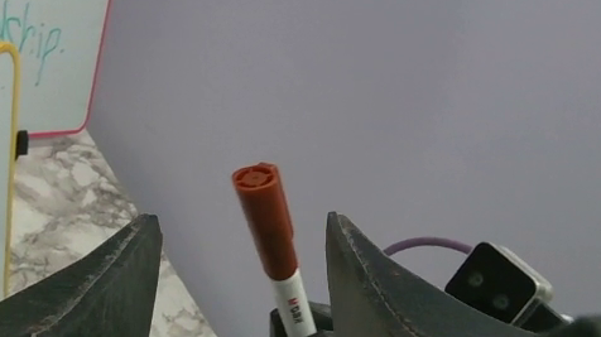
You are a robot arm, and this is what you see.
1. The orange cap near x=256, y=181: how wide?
about 11 millimeters
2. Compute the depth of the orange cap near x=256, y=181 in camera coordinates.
about 143 millimeters
